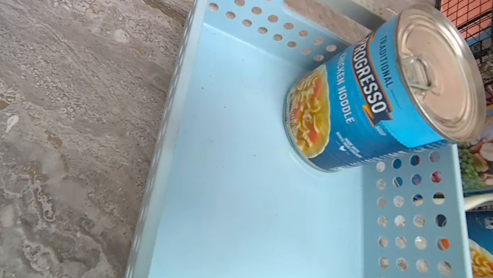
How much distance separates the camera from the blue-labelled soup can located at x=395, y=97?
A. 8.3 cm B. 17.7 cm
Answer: B
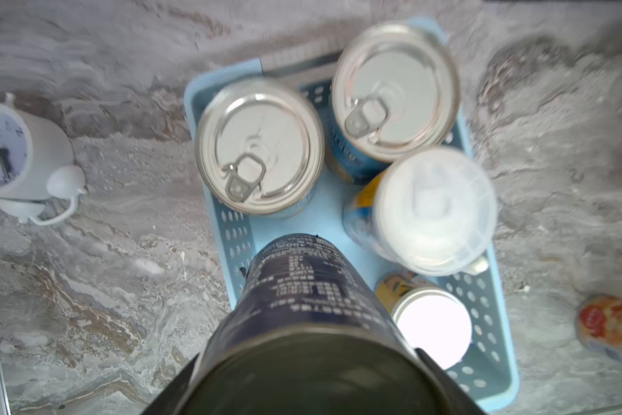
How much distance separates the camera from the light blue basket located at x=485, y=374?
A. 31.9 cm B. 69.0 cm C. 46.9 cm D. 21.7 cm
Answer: D
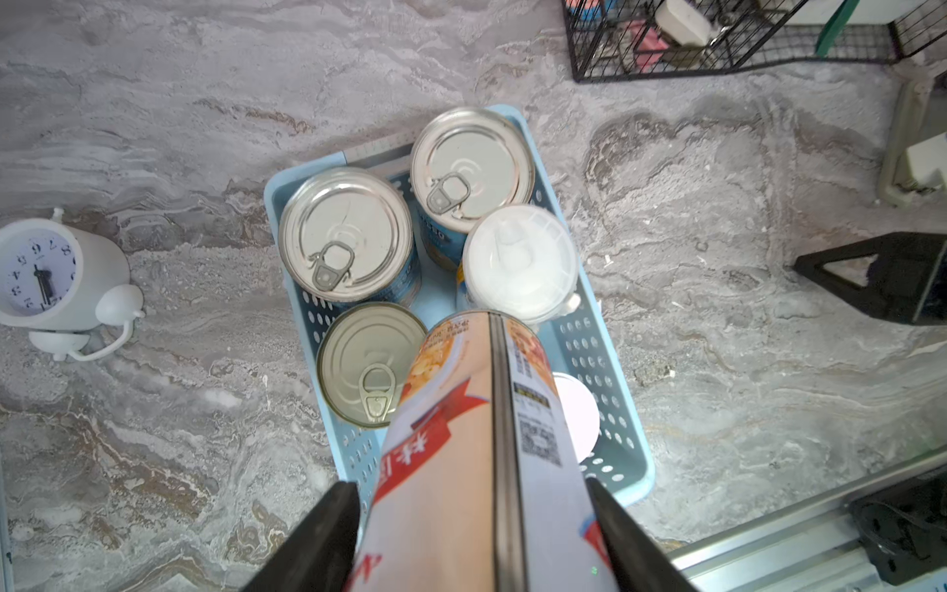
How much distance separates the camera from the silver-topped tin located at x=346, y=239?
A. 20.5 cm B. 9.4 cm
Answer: A
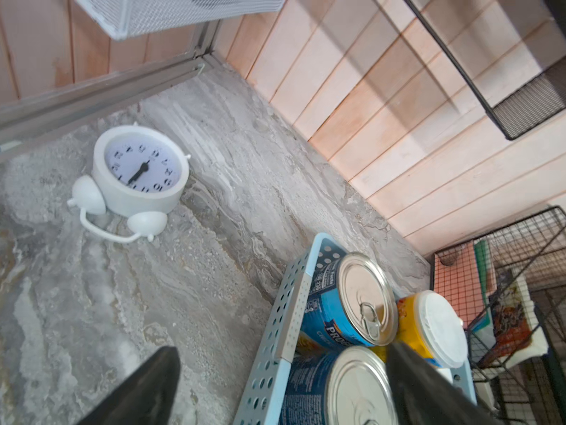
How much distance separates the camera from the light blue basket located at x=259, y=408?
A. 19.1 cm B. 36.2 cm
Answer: A
